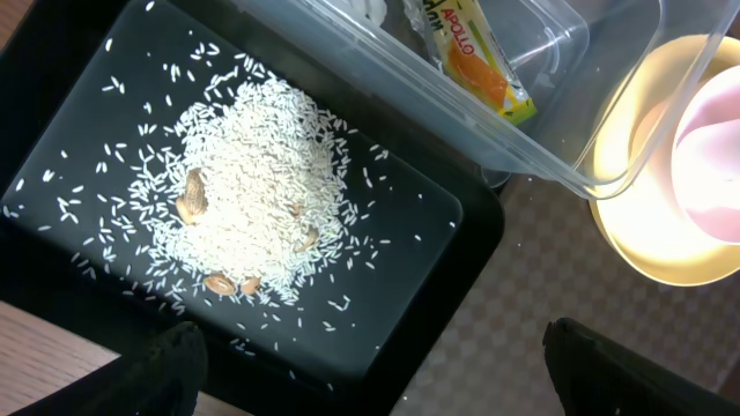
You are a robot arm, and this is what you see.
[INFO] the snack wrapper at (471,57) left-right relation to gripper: right
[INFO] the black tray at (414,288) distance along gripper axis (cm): 14
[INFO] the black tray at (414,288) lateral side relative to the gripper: right
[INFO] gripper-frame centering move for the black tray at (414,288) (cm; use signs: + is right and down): 3, 10
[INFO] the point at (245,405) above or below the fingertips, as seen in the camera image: below
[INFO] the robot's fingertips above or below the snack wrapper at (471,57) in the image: below
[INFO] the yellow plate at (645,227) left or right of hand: right
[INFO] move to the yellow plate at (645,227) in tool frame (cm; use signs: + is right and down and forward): 21, 7, 19
